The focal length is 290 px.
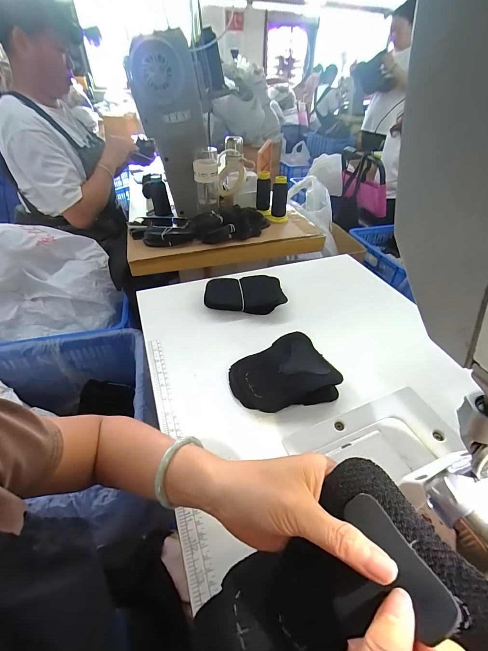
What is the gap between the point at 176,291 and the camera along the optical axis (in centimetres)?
60.7

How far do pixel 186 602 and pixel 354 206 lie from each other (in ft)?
5.149

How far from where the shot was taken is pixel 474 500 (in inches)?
6.06

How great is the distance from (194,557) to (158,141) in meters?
0.849

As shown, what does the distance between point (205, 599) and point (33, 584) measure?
6.12 inches

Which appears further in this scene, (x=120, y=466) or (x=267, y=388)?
(x=267, y=388)

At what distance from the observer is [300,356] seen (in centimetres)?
42.2

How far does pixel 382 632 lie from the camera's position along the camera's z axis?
14.0cm

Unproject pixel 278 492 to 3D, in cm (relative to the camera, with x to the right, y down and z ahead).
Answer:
(2.2, 10.7, 18.4)

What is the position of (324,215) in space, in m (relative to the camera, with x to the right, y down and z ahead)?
(0.335, -0.460, 1.201)

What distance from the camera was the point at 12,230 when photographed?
0.809 m

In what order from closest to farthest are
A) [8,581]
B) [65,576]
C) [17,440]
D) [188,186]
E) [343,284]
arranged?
[8,581]
[65,576]
[17,440]
[343,284]
[188,186]

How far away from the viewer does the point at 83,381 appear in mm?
795

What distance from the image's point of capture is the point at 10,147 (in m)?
0.837

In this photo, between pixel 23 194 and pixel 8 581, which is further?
pixel 23 194

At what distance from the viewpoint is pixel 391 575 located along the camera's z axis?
0.154m

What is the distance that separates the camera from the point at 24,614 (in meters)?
0.165

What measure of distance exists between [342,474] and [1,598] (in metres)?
0.205

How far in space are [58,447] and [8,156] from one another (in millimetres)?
1014

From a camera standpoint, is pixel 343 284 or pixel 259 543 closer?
pixel 259 543

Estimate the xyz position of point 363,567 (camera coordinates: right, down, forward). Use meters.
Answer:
(0.066, 0.134, 0.160)

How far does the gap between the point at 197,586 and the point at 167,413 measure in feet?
0.612

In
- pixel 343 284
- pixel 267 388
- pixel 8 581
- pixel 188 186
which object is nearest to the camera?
pixel 8 581
